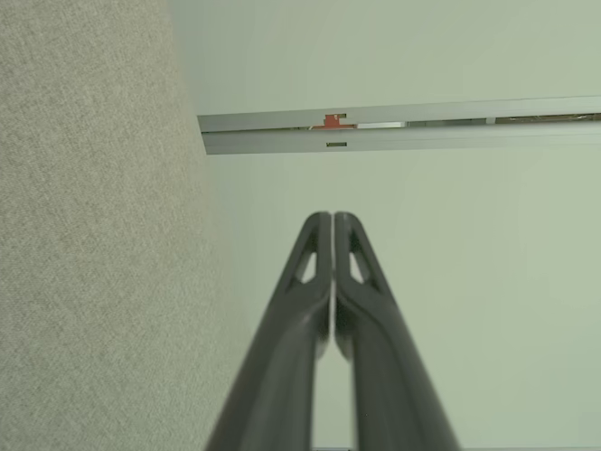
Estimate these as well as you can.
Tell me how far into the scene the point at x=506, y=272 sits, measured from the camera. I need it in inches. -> 34.0 inches
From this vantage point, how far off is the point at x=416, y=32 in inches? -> 25.0 inches
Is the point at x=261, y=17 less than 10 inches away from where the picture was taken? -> no
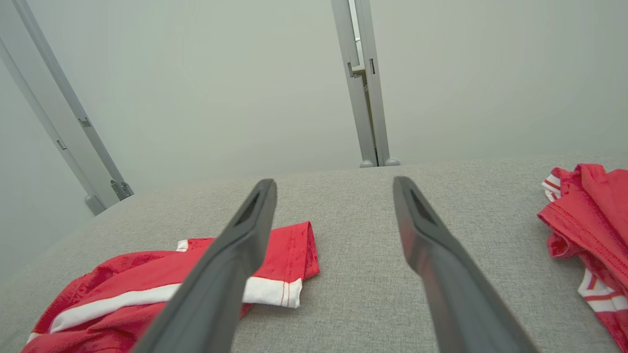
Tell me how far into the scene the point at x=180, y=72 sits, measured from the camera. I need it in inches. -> 33.3 inches
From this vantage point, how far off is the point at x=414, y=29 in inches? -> 23.7 inches
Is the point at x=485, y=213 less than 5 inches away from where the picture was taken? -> no
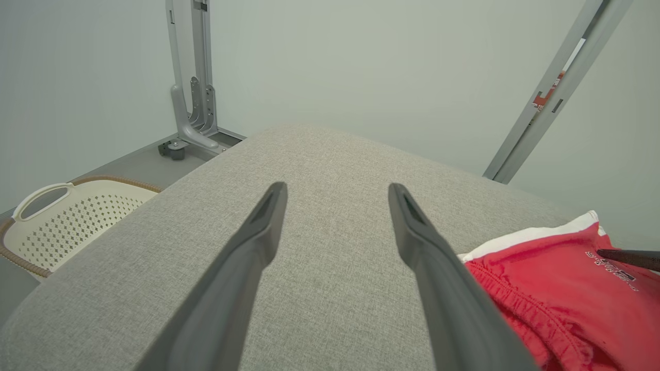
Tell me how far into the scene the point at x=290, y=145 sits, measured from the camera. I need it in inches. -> 16.6 inches
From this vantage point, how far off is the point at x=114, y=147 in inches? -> 27.6 inches
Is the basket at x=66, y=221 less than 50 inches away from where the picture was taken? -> yes
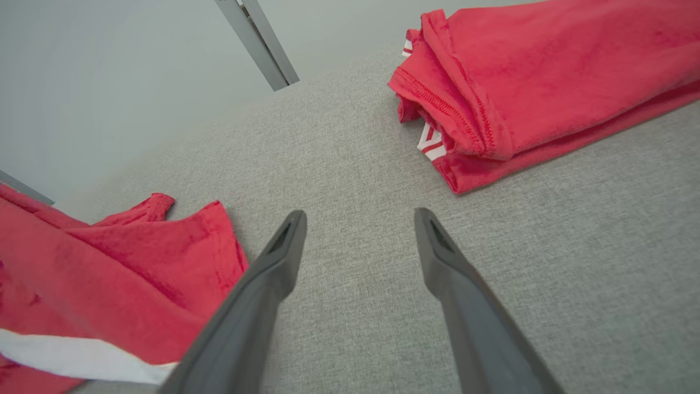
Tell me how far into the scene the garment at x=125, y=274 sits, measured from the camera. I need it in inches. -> 7.5 inches
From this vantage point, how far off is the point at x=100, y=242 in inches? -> 7.8 inches
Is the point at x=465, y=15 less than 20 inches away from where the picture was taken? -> yes
